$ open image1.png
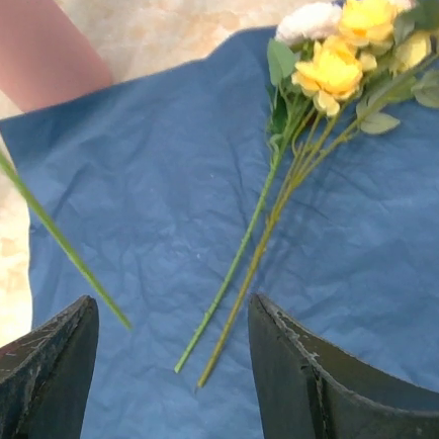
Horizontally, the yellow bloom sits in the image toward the right.
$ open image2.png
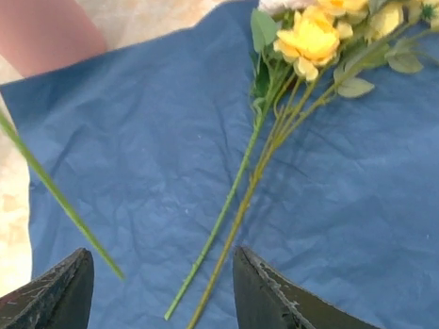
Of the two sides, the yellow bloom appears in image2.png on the right.
